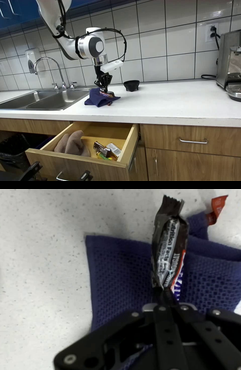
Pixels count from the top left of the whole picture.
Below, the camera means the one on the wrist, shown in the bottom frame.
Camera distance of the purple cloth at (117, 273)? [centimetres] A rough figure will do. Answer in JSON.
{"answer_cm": 23}
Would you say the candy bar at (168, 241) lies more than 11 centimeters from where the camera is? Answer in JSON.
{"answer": true}
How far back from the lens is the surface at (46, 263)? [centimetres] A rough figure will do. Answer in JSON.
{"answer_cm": 24}
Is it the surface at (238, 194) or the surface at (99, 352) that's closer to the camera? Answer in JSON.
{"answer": "surface at (99, 352)"}
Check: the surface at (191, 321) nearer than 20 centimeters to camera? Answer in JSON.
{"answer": true}
